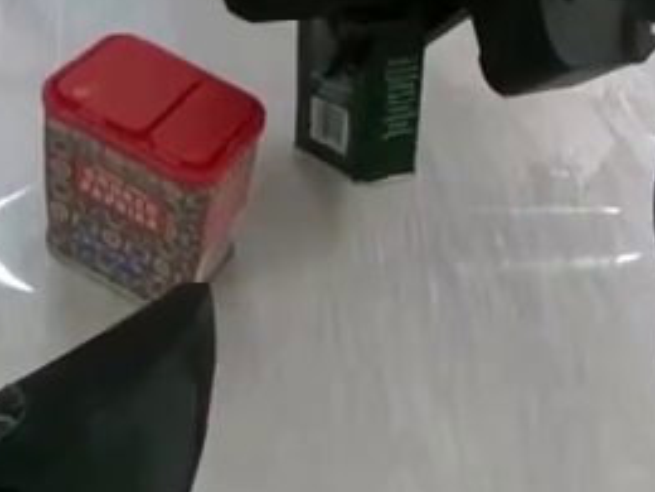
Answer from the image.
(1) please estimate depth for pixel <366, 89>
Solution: approx. 31.7 cm
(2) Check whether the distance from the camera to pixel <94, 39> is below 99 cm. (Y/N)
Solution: Y
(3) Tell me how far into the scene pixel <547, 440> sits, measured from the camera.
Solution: approx. 32.8 cm
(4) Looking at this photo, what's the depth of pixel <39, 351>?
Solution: approx. 30.4 cm
